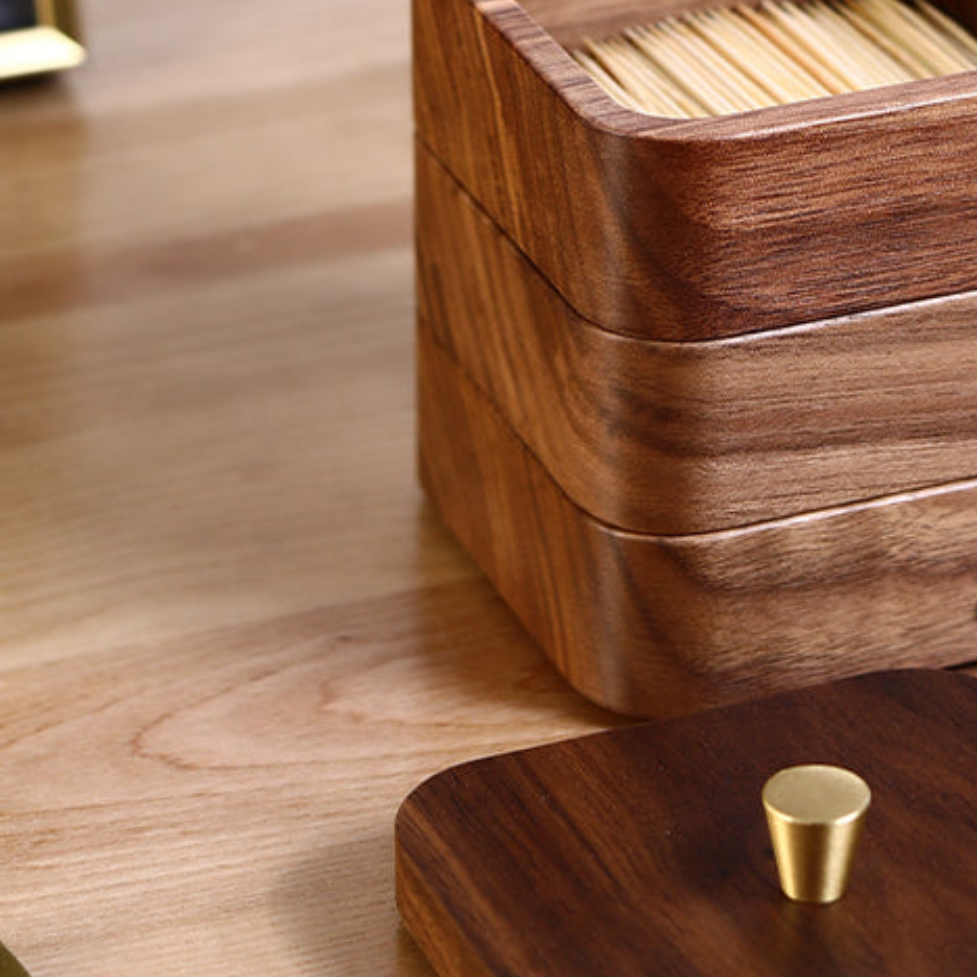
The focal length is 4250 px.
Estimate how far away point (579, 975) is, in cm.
60.2
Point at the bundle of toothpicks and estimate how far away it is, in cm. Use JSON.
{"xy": [777, 55], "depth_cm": 71.1}
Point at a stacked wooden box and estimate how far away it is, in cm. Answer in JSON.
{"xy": [783, 274], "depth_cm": 64.4}
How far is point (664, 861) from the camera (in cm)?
62.2
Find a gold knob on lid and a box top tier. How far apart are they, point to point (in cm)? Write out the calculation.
Gold knob on lid: at (815, 827), depth ≈ 60.4 cm
Box top tier: at (802, 159), depth ≈ 63.6 cm
Difference across the image ≈ 9.6 cm
Depth difference = 63.6 - 60.4 = 3.2 cm
Total distance = sqrt(difference across the image^2 + depth difference^2) = sqrt(9.6^2 + 3.2^2) = 10.1 cm
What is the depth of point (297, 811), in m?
0.666
